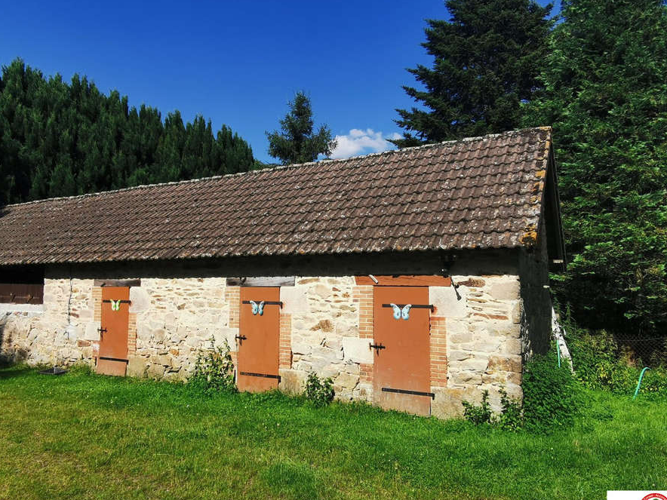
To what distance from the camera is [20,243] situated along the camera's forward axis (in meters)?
13.3

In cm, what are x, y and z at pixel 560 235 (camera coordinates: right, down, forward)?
(517, -33, 1089)

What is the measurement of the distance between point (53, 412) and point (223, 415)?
2.98m

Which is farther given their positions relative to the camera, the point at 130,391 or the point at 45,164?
the point at 45,164

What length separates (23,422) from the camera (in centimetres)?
722

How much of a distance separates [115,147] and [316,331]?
17.0 metres

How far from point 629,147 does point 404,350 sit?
413 inches

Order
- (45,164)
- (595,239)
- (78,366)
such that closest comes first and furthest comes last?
(78,366), (595,239), (45,164)

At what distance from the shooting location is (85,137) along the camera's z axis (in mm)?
20776

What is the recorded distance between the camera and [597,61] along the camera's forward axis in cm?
1510

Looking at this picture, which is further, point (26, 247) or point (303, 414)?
point (26, 247)

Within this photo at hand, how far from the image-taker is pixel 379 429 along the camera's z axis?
6.98 m

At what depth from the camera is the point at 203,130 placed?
23237mm

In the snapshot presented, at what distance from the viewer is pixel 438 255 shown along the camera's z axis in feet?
25.9

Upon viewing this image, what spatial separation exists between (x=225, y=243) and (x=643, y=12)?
14641 millimetres

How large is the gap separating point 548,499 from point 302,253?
5244mm

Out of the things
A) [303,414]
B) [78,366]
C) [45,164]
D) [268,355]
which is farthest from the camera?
[45,164]

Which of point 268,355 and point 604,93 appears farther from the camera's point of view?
point 604,93

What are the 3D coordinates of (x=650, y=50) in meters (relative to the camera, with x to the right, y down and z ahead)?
(9.60, -6.08, 14.61)

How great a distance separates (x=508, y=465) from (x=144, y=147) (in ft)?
68.1

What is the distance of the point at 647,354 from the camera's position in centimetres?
1122

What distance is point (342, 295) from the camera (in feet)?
27.9

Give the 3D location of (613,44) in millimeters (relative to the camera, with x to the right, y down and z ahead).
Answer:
(8727, -6411, 14949)
